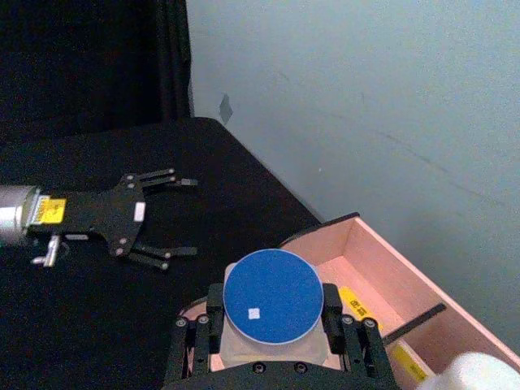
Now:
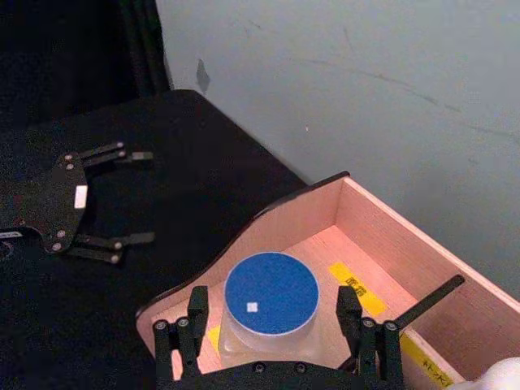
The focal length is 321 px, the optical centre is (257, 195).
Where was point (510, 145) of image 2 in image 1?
[487, 205]
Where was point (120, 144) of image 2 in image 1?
[171, 170]
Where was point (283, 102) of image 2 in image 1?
[300, 143]
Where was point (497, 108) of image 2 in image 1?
[478, 175]
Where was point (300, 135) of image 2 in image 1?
[313, 173]
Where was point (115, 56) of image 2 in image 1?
[147, 81]
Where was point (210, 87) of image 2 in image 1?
[231, 119]
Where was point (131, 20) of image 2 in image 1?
[165, 52]
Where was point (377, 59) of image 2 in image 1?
[387, 122]
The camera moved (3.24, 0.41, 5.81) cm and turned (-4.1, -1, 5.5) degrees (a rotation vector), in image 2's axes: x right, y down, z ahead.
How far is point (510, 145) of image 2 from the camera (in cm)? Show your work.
Match in image 1: (487, 205)
Lens distortion: small
With the camera's turn undone = (487, 205) rotated by (4.1, 1, -5.5) degrees = (495, 159)
Shift in x = 495 - 510 = -15 px
Pixels from centre = 495 - 257 = 238 px
Depth = (focal length · move right - pixels from centre · move ahead) / shift = (321 · 3.24 - 238 · 5.81) / (-15) = (1040.04 - 1382.78) / (-15) = -342.74 / (-15) = 22.8 cm
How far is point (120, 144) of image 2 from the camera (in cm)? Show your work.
Match in image 1: (171, 170)
Lens distortion: small
With the camera's turn undone = (171, 170) rotated by (4.1, 1, -5.5) degrees = (173, 155)
Shift in x = 173 - 120 = 53 px
Pixels from centre = 173 - 257 = -84 px
Depth = (focal length · move right - pixels from centre · move ahead) / shift = (321 · 3.24 - (-84) · 5.81) / 53 = (1040.04 - (-488.04)) / 53 = 1528.08 / 53 = 28.8 cm
